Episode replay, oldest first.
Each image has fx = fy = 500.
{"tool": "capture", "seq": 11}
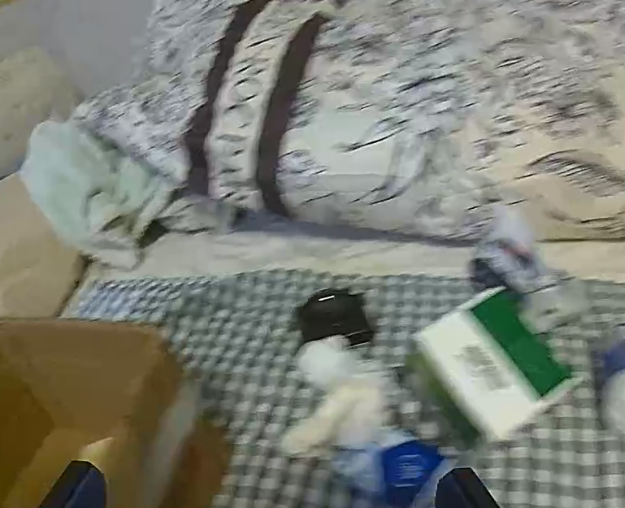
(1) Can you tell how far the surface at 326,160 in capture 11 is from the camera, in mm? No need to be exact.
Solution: approx. 547 millimetres
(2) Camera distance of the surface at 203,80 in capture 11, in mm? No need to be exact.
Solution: approx. 600 millimetres
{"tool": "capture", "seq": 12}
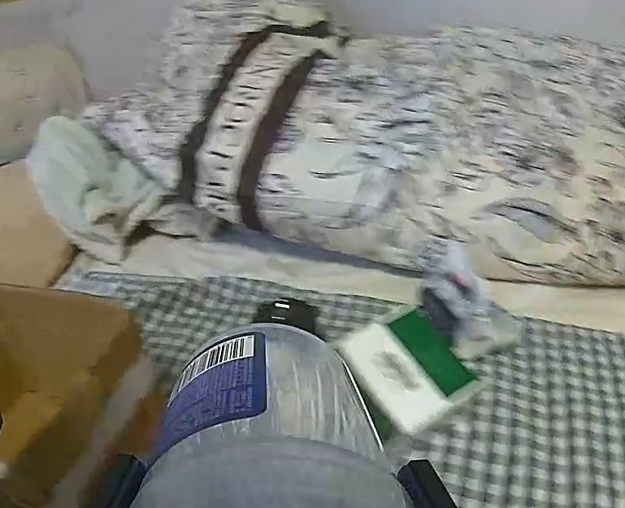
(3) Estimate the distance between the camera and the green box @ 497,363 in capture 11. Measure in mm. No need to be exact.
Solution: approx. 305 millimetres
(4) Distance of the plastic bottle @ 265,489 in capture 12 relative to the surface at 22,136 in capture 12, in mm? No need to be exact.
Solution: approx. 1639 millimetres
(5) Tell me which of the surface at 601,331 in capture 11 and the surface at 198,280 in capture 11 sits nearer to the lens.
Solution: the surface at 601,331 in capture 11
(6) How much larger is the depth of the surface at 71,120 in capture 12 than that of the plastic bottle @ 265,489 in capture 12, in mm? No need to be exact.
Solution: approx. 727 millimetres
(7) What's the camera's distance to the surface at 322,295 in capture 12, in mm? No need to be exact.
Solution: approx. 602 millimetres
